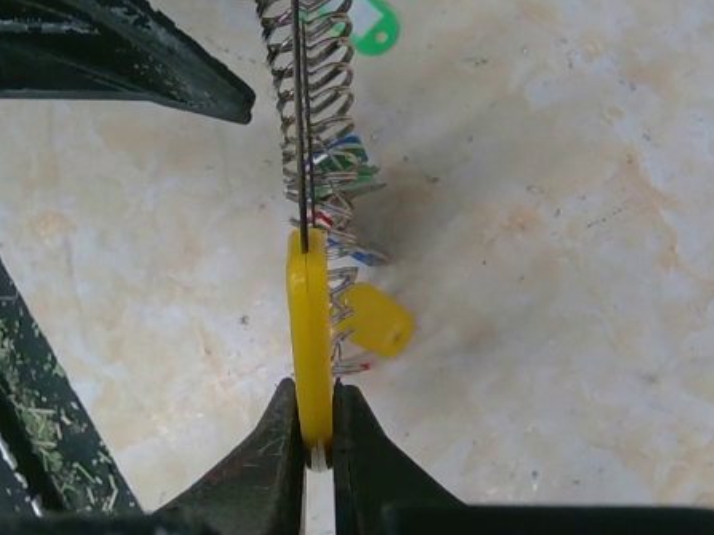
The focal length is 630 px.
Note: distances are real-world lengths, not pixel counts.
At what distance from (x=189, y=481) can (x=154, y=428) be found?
0.028m

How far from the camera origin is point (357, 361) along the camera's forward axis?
0.262m

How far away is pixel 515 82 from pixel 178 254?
0.164 meters

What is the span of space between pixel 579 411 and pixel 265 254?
14.7cm

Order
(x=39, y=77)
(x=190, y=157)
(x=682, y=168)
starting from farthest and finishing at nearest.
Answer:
(x=190, y=157)
(x=682, y=168)
(x=39, y=77)

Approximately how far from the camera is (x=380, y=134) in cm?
27.4

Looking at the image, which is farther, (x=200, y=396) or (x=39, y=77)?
(x=200, y=396)

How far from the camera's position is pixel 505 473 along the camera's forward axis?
25.5cm

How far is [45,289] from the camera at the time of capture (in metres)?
0.286

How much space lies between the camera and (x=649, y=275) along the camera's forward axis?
0.841ft

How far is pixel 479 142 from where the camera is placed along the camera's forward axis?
0.269m

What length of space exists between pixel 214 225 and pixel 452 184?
0.346 feet

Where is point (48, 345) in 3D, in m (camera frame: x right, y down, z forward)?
(-0.151, 0.038, 0.300)

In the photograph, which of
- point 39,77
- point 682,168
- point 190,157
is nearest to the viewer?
point 39,77

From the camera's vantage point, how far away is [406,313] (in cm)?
26.3

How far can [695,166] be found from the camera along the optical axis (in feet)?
0.848

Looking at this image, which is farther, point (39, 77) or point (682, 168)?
point (682, 168)

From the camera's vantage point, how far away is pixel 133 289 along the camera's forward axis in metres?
0.281

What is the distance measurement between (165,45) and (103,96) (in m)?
0.033

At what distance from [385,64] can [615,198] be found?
112 mm

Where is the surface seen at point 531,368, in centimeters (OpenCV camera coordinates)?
(7.2, 4.2, 25.8)

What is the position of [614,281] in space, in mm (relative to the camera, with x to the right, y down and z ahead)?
(105, 6, 258)

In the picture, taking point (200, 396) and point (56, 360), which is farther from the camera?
point (56, 360)
